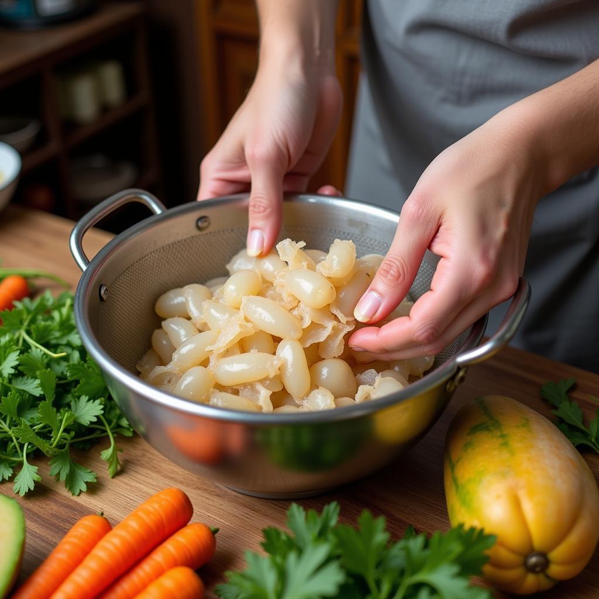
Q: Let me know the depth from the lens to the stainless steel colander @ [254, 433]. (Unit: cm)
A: 66
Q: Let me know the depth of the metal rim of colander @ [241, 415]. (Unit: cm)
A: 65
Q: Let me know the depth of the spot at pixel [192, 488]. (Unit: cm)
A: 77
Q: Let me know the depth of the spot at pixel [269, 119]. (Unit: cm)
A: 88
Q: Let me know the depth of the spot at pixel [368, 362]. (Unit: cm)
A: 80
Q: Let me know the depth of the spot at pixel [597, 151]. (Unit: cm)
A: 82
